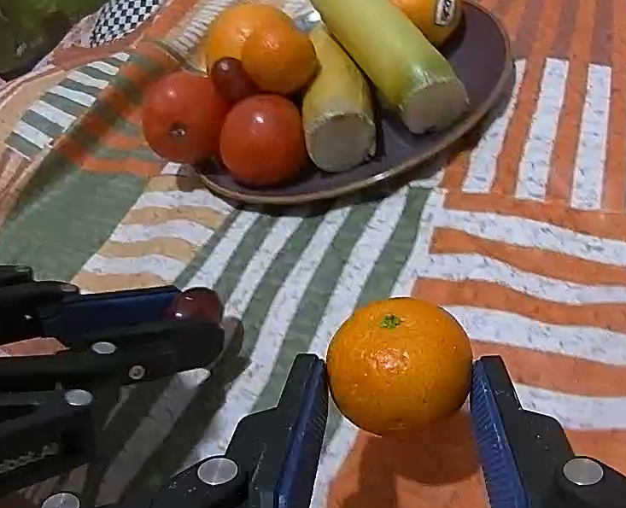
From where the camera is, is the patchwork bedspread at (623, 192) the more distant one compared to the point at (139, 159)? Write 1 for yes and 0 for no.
0
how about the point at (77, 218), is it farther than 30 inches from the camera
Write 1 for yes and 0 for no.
0
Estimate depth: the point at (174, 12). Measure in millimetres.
394 millimetres
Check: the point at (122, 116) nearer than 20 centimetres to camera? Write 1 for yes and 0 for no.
0
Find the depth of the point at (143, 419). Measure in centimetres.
18.8 centimetres
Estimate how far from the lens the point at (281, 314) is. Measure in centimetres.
20.7 centimetres
